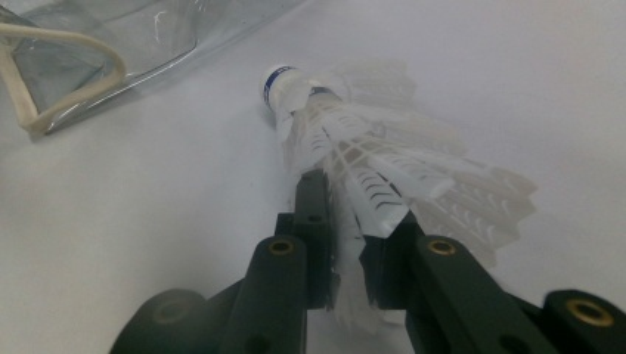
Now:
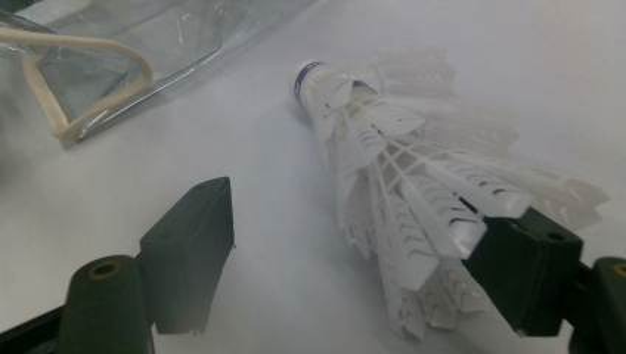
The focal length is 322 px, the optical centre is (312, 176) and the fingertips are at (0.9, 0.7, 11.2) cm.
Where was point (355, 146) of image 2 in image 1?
[305, 148]
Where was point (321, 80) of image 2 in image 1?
[288, 84]
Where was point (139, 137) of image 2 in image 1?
[109, 133]
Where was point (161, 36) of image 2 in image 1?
[138, 32]
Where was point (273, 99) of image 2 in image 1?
[245, 101]
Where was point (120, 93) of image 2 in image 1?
[93, 87]
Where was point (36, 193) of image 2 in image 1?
out of view
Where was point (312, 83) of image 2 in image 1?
[280, 87]
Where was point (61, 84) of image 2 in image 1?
[35, 74]
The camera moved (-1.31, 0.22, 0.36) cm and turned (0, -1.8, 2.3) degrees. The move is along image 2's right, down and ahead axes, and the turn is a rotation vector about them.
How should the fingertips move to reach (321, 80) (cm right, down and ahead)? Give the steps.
Match in image 1: (288, 84)
Lens distortion: small
Without the rotation = (288, 84) rotated by (0, 1.8, -2.3) degrees = (294, 85)
Disparity in x = 294 - 321 = -27 px
Pixels from centre = 294 - 312 = -18 px
Depth = (focal length · move right - pixels from centre · move ahead) / disparity = (322 · (-1.31) - (-18) · 0.36) / (-27) = (-421.82 - (-6.48)) / (-27) = -415.34 / (-27) = 15.4 cm
Right of the camera = (x - centre x) · depth / focal length = (321 - 312) · 15.4 / 322 = 0.4 cm
Down from the camera = (y - centre y) · depth / focal length = (80 - 176) · 15.4 / 322 = -4.6 cm
Offset = (right, down, depth) - fingertips = (0.4, -4.6, 15.4) - (0.9, 0.7, 11.2) = (-0.5, -5.3, 4.2) cm
Would closing now pinch that exact spot? no
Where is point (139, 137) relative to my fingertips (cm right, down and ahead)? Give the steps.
Match in image 1: (109, 133)
Lens distortion: small
Without the rotation = (109, 133) rotated by (0, 1.8, -2.3) degrees = (121, 142)
Disparity in x = 121 - 139 = -18 px
Pixels from centre = 121 - 312 = -191 px
Depth = (focal length · move right - pixels from centre · move ahead) / disparity = (322 · (-1.31) - (-191) · 0.36) / (-18) = (-421.82 - (-68.76)) / (-18) = -353.06 / (-18) = 19.6 cm
Right of the camera = (x - centre x) · depth / focal length = (139 - 312) · 19.6 / 322 = -10.5 cm
Down from the camera = (y - centre y) · depth / focal length = (137 - 176) · 19.6 / 322 = -2.4 cm
Offset = (right, down, depth) - fingertips = (-10.5, -2.4, 19.6) - (0.9, 0.7, 11.2) = (-11.4, -3.1, 8.4) cm
Would closing now pinch that exact spot? no
